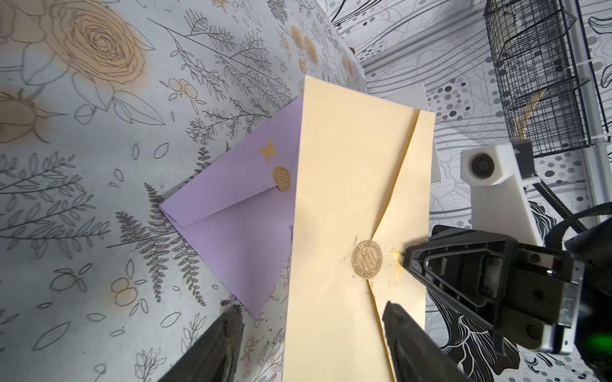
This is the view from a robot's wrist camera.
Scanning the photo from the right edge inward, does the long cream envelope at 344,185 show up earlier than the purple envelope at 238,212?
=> yes
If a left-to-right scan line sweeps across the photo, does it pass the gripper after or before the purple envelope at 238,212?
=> after
